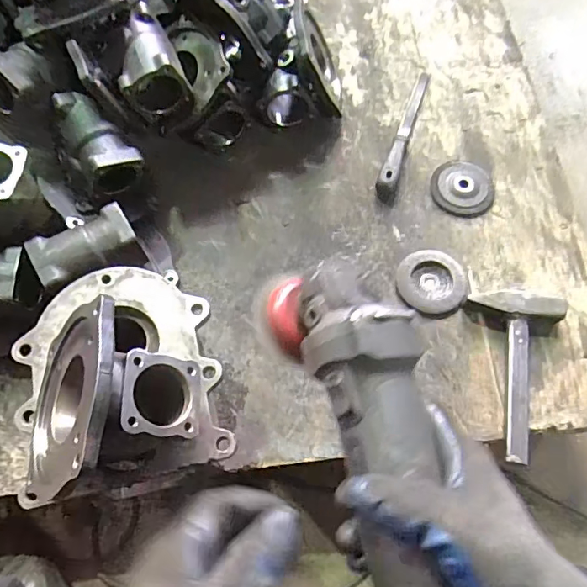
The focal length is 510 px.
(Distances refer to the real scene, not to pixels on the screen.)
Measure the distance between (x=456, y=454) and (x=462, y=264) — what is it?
49.1cm

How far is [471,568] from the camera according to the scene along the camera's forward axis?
254 mm

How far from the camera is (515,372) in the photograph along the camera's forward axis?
65.1 centimetres

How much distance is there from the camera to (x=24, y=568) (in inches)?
25.55

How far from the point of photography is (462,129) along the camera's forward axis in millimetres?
851

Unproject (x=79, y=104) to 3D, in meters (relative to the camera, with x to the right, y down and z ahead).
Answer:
(-0.282, -0.249, 0.668)

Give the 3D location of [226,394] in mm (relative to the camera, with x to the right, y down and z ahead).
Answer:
(-87, 132, 662)

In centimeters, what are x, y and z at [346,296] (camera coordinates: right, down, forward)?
(3.6, 0.2, 34.5)

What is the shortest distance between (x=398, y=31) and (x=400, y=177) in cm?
33.5

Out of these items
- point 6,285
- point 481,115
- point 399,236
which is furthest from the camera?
point 481,115

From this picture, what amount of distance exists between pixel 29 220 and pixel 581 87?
1151 millimetres

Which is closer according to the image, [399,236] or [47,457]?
[47,457]

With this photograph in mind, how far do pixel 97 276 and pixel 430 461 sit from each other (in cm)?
40.9

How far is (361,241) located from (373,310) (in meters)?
0.452

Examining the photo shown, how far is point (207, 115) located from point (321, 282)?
463mm

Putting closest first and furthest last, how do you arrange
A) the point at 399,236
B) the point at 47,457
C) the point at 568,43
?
the point at 47,457 < the point at 399,236 < the point at 568,43

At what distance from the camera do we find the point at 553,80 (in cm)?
112.2

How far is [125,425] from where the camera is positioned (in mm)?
397

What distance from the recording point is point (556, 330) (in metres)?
0.701

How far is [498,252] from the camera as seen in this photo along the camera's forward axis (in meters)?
0.758

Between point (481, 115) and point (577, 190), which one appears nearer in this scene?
point (481, 115)

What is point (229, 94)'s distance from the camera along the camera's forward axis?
2.441ft
